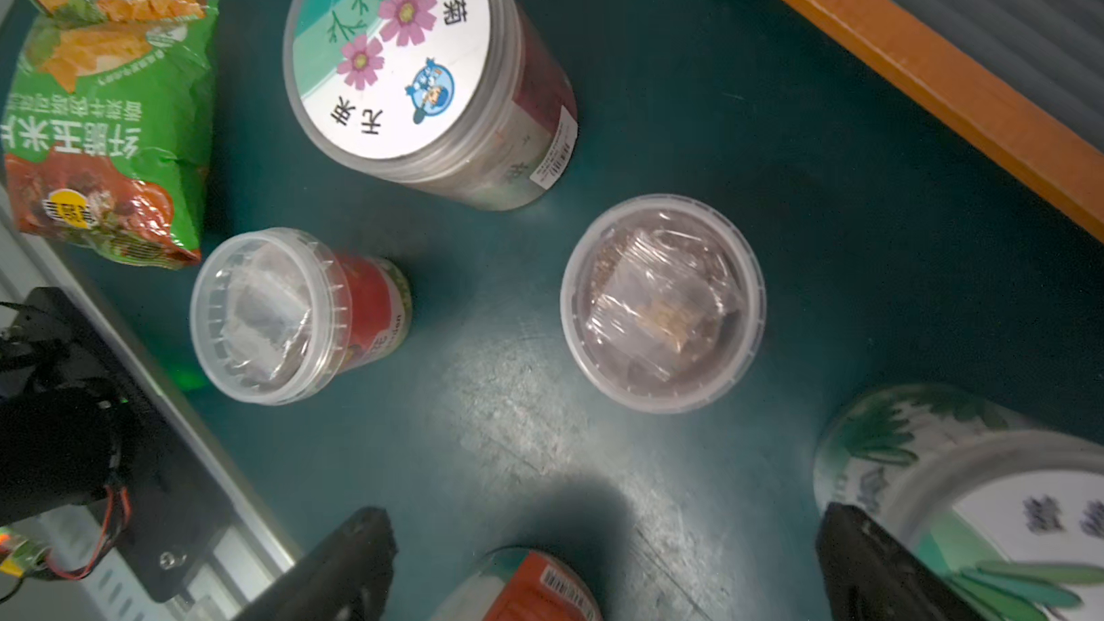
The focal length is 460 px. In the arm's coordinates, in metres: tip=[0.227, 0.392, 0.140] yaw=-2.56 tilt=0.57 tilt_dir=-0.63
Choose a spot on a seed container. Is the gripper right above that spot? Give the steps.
Seed container: at (662, 301)
Going straight down, the gripper lands at: (660, 411)
Offset right in the image ≈ 0.007 m
Offset up in the image ≈ 0.048 m
Image right, in the arm's axes = (cos(yaw), sin(yaw)) = (cos(-2.56), sin(-2.56)) = (-0.836, -0.549)
Image up, in the arm's axes = (-sin(yaw), cos(yaw)) = (0.549, -0.836)
Move = offset right * image right + offset up * image up = 0.007 * (-0.836, -0.549) + 0.048 * (0.549, -0.836) = (0.021, -0.044) m
New position = tip + move = (0.227, 0.392) + (0.021, -0.044) = (0.248, 0.348) m
Length of the move = sqrt(0.021^2 + (-0.044)^2) = 0.049 m
Lined up (within 0.02 m)? 0.049 >= 0.02, so no
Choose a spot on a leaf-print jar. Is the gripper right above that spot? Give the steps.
Leaf-print jar: at (988, 518)
Going straight down, the gripper lands at: (660, 411)
Offset right in the image ≈ 0.089 m
Offset up in the image ≈ -0.002 m
Image right, in the arm's axes = (cos(yaw), sin(yaw)) = (cos(-2.56), sin(-2.56)) = (-0.836, -0.549)
Image up, in the arm's axes = (-sin(yaw), cos(yaw)) = (0.549, -0.836)
Move = offset right * image right + offset up * image up = 0.089 * (-0.836, -0.549) + (-0.002) * (0.549, -0.836) = (-0.076, -0.047) m
New position = tip + move = (0.227, 0.392) + (-0.076, -0.047) = (0.151, 0.345) m
Length of the move = sqrt((-0.076)^2 + (-0.047)^2) = 0.089 m
Lined up (within 0.02 m)? 0.089 >= 0.02, so no
